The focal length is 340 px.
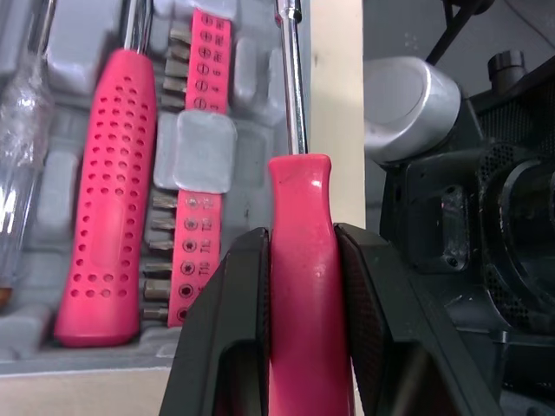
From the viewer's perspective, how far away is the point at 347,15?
0.682 feet

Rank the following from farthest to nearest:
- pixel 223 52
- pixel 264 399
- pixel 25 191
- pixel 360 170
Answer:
pixel 360 170, pixel 223 52, pixel 25 191, pixel 264 399

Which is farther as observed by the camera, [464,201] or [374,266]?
[464,201]

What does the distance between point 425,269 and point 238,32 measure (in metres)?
0.198

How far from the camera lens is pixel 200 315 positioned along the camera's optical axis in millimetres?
65

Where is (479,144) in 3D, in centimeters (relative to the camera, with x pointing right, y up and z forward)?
(15.4, 4.8, 25.3)

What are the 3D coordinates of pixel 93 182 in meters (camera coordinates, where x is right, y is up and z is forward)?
(-0.060, 0.009, 0.112)

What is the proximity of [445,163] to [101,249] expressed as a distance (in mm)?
240

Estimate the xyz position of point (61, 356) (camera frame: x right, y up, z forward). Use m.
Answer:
(-0.057, -0.040, 0.090)

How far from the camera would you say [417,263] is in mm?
247

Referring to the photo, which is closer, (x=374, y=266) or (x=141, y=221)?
(x=374, y=266)

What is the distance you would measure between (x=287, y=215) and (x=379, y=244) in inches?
0.98

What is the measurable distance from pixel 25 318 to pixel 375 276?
9.3 centimetres

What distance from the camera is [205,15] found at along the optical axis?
144 millimetres

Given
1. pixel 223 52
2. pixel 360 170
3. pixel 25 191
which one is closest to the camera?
pixel 25 191

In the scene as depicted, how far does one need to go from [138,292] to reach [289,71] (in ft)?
0.290

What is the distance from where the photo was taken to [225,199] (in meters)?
0.139

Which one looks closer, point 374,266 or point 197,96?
point 374,266

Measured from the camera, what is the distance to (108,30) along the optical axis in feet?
0.415

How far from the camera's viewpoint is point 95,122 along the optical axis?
11.7cm

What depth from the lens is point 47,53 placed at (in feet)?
0.384

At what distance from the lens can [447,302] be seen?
0.755 feet

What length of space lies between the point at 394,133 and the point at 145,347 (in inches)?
10.12
